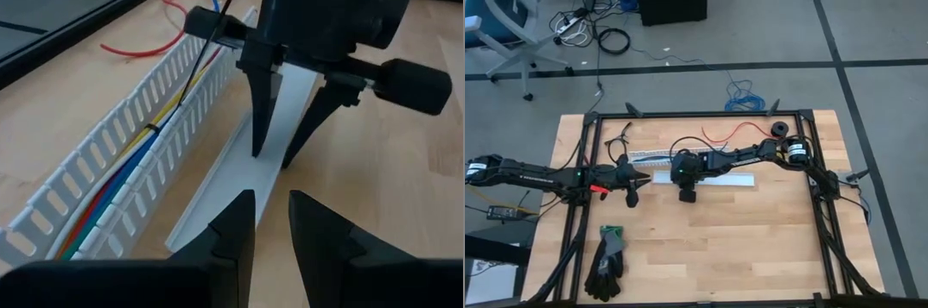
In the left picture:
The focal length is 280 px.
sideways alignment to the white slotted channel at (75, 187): 12.7 centimeters left
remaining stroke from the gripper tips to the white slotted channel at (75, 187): 7.0 centimeters
